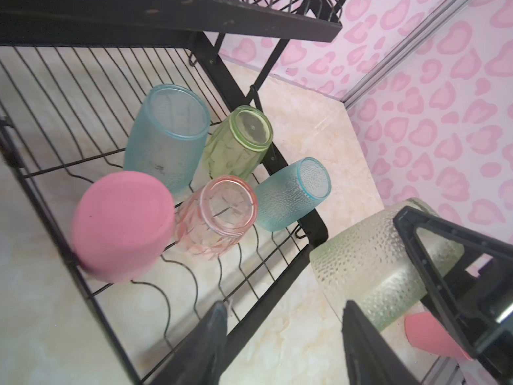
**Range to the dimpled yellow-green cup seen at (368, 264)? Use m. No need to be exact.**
0.16 m.

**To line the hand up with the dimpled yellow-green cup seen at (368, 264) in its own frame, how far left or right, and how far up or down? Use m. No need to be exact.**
0.06 m right; 0.03 m down.

